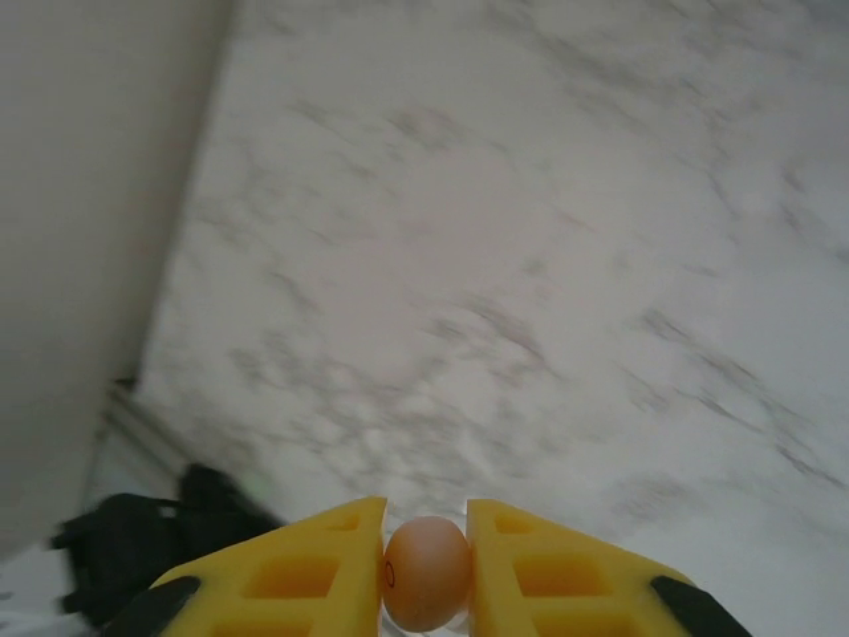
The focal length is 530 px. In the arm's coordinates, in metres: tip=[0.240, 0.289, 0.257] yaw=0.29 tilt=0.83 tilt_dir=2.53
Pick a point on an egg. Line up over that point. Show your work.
Egg: at (429, 554)
Spot straight below the gripper: (426, 521)
Gap right in the picture ≈ 0.006 m
Gap up in the picture ≈ -0.003 m
Picture right, in the arm's axes = (cos(yaw), sin(yaw)) = (cos(0.29), sin(0.29)) = (0.958, 0.286)
Picture up, in the arm's axes = (-sin(yaw), cos(yaw)) = (-0.286, 0.958)
Move = gap right · picture right + gap up · picture up = 0.006 · (0.958, 0.286) + (-0.003) · (-0.286, 0.958) = (0.007, -0.001) m
Target = tip + move = (0.240, 0.289) + (0.007, -0.001) = (0.247, 0.288) m
Length of the move = √(0.007² + (-0.001)²) = 0.007 m
Lined up before moving (within 0.02 m)? 0.007 < 0.02, so yes
